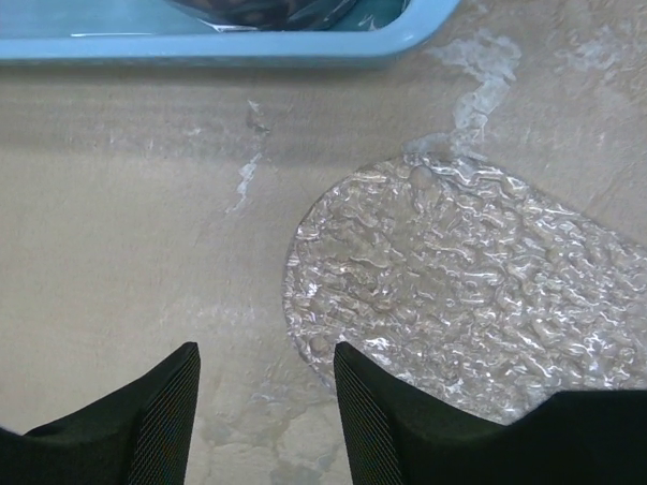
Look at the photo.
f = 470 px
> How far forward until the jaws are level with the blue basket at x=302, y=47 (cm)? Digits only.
2.2
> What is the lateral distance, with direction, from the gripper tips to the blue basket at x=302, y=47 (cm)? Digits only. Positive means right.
0.9
